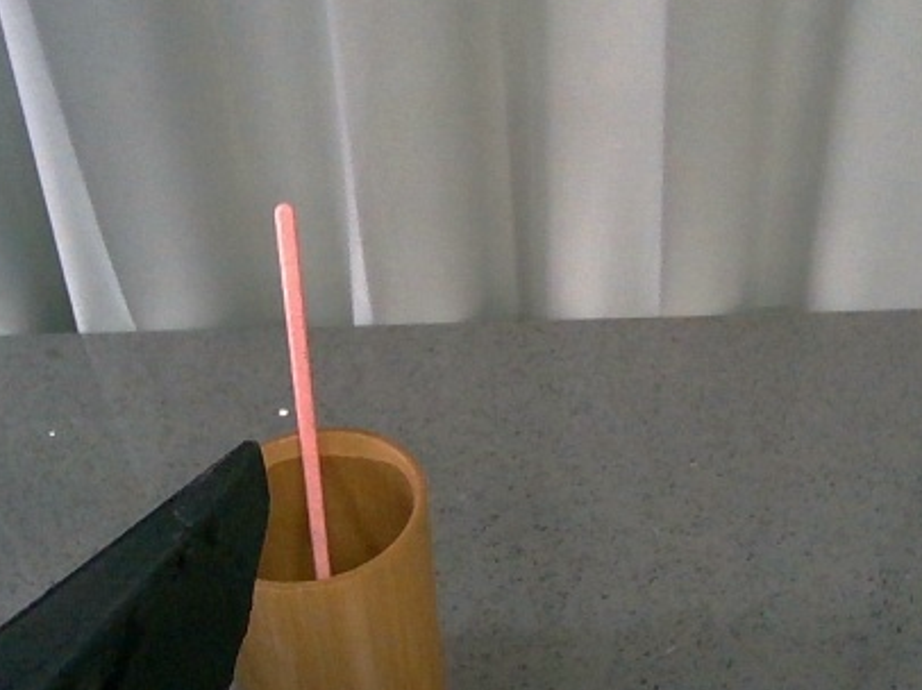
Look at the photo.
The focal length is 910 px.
from the fingertips, is the holder @ (344, 641) under 40 centimetres away
(yes/no)
yes

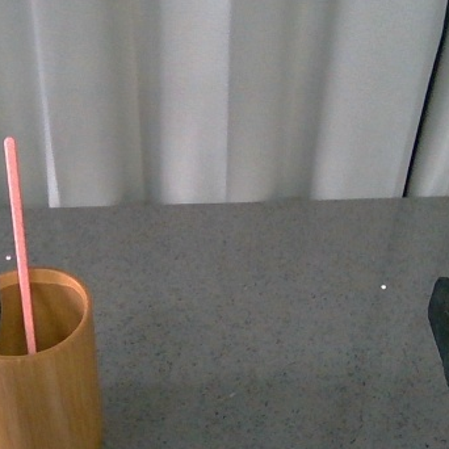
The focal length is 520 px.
from the fingertips, is the holder @ (43, 376) under 50 centimetres away
(yes/no)
yes

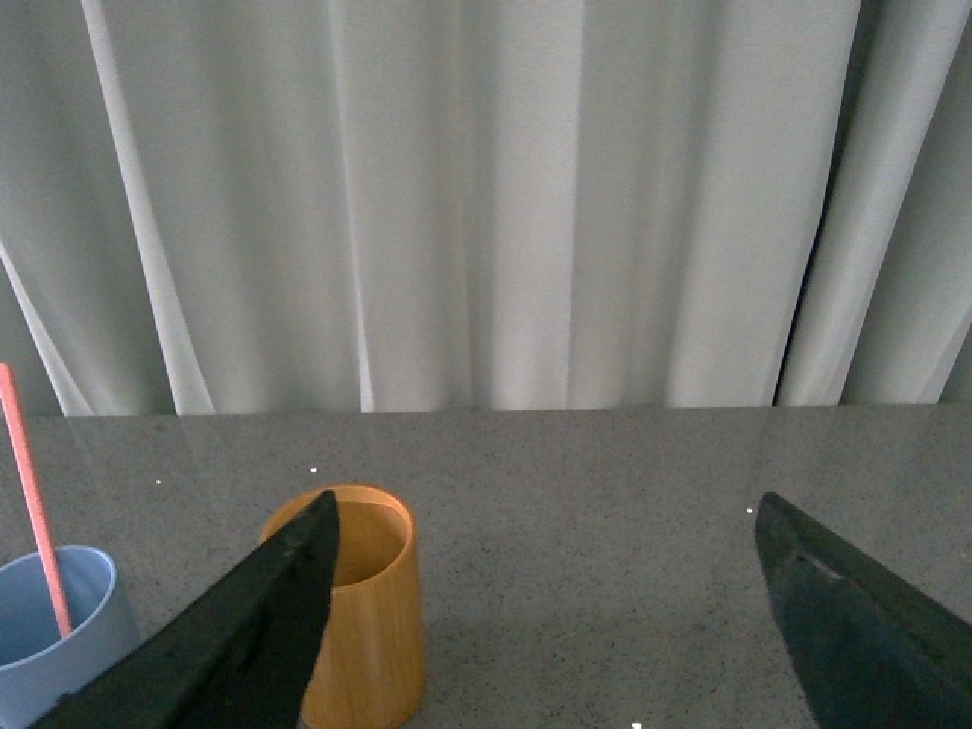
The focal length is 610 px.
from the fingertips, is the blue cup @ (47, 623) under 80 centimetres away
(yes/no)
yes

